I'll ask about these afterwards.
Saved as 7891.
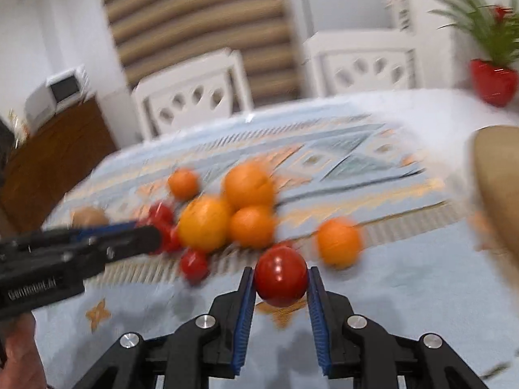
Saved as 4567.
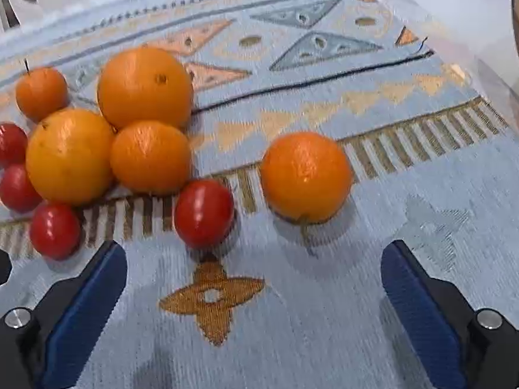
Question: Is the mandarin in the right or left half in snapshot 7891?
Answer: Right.

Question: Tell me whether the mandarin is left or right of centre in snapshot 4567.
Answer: Left.

